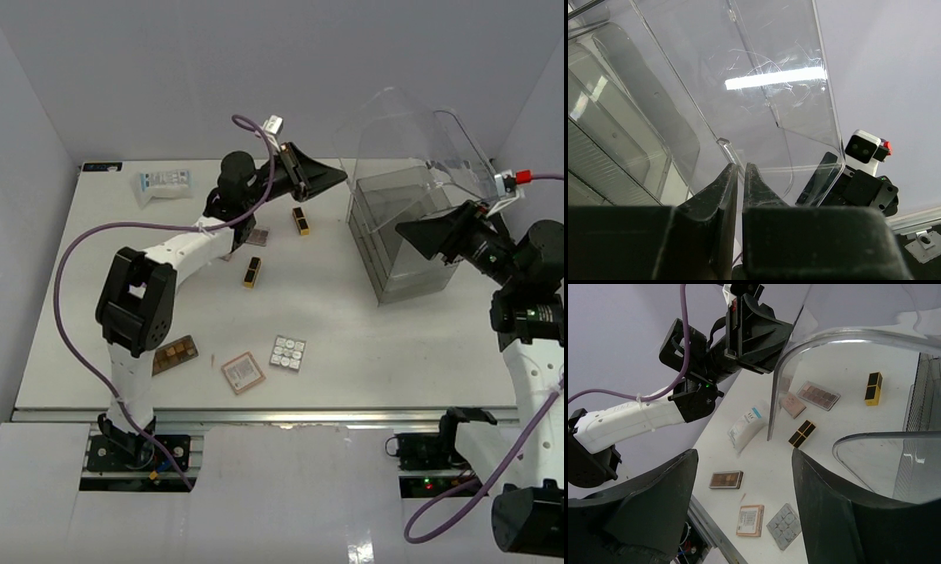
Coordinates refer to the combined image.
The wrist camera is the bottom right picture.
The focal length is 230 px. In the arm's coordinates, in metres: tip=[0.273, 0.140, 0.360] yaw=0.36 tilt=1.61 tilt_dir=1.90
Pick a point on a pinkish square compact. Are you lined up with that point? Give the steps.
Pinkish square compact: pixel (750, 520)
Going straight down, the gripper lands at: (892, 555)
Gap right in the image ≈ -0.279 m
Gap up in the image ≈ 0.116 m
Image right, in the arm's axes = (cos(yaw), sin(yaw)) = (cos(0.36), sin(0.36)) = (0.936, 0.352)
Image up, in the arm's axes = (-sin(yaw), cos(yaw)) = (-0.352, 0.936)
Move = gap right × image right + gap up × image up = -0.279 × (0.936, 0.352) + 0.116 × (-0.352, 0.936) = (-0.302, 0.010) m
Goal = tip + move = (0.273, 0.140) + (-0.302, 0.010) = (-0.029, 0.150) m
Length of the move = √((-0.302)² + 0.010²) = 0.302 m
Lined up (within 0.02 m)? 0.302 ≥ 0.02, so no
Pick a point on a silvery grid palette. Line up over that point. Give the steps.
Silvery grid palette: pixel (785, 526)
Going straight down, the gripper lands at: (892, 555)
Gap right in the image ≈ -0.184 m
Gap up in the image ≈ 0.081 m
Image right, in the arm's axes = (cos(yaw), sin(yaw)) = (cos(0.36), sin(0.36)) = (0.936, 0.352)
Image up, in the arm's axes = (-sin(yaw), cos(yaw)) = (-0.352, 0.936)
Move = gap right × image right + gap up × image up = -0.184 × (0.936, 0.352) + 0.081 × (-0.352, 0.936) = (-0.201, 0.011) m
Goal = tip + move = (0.273, 0.140) + (-0.201, 0.011) = (0.072, 0.151) m
Length of the move = √((-0.201)² + 0.011²) = 0.201 m
Lined up to begin with (within 0.02 m)? 0.201 ≥ 0.02, so no
